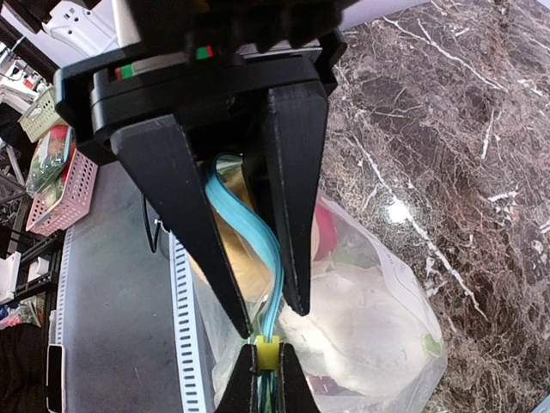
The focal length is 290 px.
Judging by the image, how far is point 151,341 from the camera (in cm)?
37.6

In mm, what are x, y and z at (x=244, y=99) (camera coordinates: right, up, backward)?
(-7, 32, -84)

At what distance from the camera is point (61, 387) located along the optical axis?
41.0 centimetres

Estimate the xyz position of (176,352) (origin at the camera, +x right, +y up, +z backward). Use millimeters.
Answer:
(-122, -195, -351)

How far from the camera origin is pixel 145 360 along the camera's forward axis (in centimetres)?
36.5

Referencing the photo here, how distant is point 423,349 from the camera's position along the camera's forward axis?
0.133 meters

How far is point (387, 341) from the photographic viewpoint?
0.138 meters

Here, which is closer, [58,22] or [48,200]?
[58,22]

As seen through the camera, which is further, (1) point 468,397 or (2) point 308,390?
(1) point 468,397

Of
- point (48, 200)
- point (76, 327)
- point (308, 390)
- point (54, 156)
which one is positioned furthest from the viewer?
point (48, 200)

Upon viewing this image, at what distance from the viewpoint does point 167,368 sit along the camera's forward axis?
0.346 meters

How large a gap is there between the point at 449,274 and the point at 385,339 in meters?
0.170

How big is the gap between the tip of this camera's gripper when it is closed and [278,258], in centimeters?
3.5

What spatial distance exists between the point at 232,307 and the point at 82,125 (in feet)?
0.256

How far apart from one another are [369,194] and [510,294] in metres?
0.198

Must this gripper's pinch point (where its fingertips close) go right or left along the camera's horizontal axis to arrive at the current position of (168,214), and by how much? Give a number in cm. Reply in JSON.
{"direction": "left", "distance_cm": 2.8}

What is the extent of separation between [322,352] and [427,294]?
7.10 inches

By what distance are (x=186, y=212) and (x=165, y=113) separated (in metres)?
0.028

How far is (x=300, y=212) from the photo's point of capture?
0.090 meters

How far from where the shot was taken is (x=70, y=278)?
53.4cm

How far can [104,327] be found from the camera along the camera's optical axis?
0.429 meters

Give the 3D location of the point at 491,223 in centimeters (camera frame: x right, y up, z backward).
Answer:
(24.2, -1.7, -25.4)

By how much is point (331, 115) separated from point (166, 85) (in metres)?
0.372

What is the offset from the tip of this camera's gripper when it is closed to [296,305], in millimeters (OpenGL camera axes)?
(10, 17, -6)

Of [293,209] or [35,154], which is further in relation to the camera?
[35,154]

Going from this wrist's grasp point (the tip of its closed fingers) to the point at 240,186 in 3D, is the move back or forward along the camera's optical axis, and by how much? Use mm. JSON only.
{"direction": "forward", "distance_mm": 25}

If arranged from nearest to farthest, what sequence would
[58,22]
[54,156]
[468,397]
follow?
[468,397] < [58,22] < [54,156]
